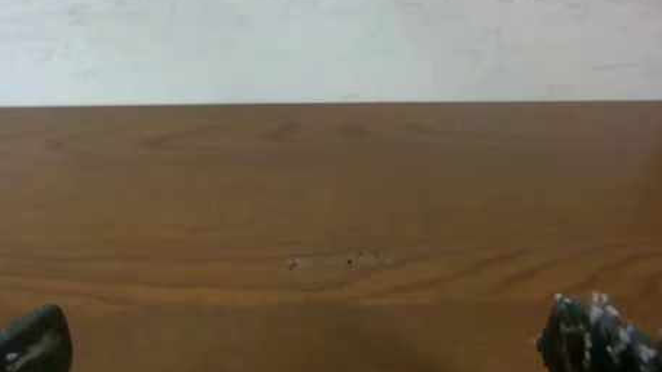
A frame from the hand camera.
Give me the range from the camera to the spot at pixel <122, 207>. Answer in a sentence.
It's about 0.407 m away.

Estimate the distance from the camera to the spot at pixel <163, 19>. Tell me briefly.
Looks like 0.534 m.

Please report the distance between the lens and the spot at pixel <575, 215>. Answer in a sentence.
It's 0.435 m away.

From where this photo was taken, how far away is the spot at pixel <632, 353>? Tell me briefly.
0.075 m from the camera.

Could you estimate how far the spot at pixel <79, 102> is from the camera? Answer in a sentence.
Its depth is about 0.574 m.

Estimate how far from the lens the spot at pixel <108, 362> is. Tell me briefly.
About 0.275 m from the camera.

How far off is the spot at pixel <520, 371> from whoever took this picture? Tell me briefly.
0.292 m.

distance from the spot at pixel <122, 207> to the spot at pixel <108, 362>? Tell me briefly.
Straight line: 0.166 m.

